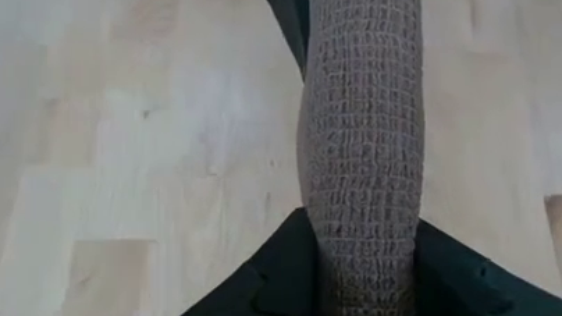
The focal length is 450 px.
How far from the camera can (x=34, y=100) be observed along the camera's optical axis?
33.0cm

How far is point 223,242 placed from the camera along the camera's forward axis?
0.300m

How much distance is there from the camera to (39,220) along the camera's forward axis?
0.305m

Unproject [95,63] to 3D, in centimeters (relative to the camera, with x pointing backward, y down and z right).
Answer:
(-33.9, -7.0, -13.7)

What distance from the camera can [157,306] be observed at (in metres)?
0.288

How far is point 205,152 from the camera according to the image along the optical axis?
31.9cm

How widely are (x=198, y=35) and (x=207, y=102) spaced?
57mm

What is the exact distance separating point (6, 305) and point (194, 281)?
0.114 metres

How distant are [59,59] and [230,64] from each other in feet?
0.413

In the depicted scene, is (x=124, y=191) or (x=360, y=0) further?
(x=124, y=191)

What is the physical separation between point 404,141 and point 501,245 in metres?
0.256

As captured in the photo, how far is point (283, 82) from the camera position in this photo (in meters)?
0.335

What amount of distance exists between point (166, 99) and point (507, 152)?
252 millimetres

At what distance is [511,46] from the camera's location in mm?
347

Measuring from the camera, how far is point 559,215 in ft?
1.001

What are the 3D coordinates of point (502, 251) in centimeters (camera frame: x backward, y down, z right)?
(-29.8, 6.3, 15.1)

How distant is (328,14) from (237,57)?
0.257m

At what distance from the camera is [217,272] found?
0.295 m

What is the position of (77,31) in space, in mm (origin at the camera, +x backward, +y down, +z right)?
(-347, -96, -154)

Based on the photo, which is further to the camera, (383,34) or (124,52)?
(124,52)
